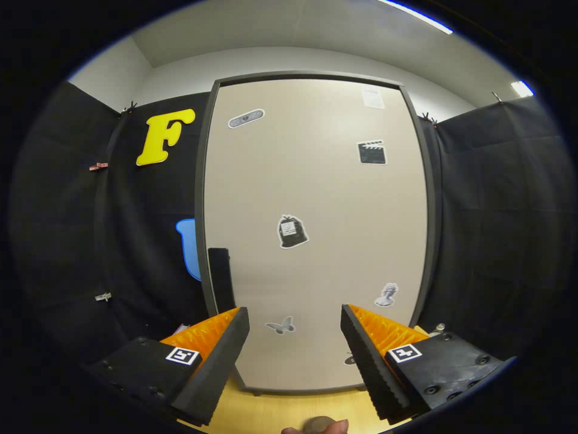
The depth at the black upright handle near (x=221, y=278) is 251 mm.
Between point (x=153, y=301) and point (x=366, y=225), the one closer to the camera is point (x=366, y=225).
Point (x=415, y=155) lies at roughly 250 mm from the camera.
Point (x=275, y=369) lies at roughly 263 mm from the camera.
The distance separating point (x=415, y=155) and the black upright handle near (x=221, y=278) is roughly 359 mm.
The depth at point (x=313, y=320) is 257 mm.
